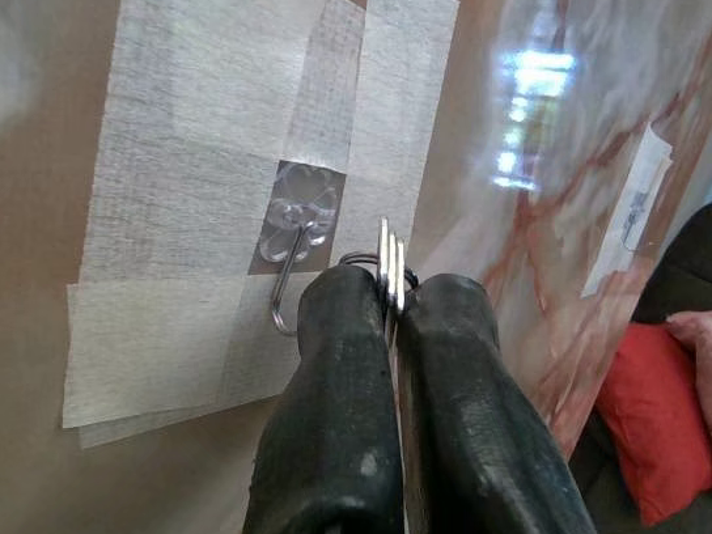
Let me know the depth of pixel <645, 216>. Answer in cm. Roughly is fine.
Looks like 40cm.

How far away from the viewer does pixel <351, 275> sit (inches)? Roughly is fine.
About 4in from the camera.

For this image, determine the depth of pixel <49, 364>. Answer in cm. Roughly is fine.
Approximately 10cm.

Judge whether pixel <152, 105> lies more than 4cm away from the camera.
yes

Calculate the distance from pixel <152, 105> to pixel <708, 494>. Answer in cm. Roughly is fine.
That's roughly 113cm.

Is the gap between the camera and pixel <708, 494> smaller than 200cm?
yes

